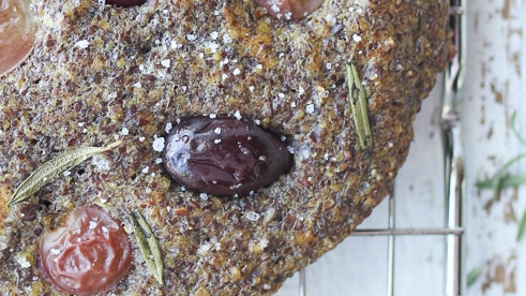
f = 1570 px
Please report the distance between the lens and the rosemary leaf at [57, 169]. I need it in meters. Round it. 0.27 meters
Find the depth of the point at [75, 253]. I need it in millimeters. 271 millimeters
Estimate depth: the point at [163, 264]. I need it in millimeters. 273 millimeters
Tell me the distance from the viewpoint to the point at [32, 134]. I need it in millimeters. 271 millimeters
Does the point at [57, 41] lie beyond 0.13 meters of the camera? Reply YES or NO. YES
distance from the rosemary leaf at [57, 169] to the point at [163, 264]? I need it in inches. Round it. 1 inch
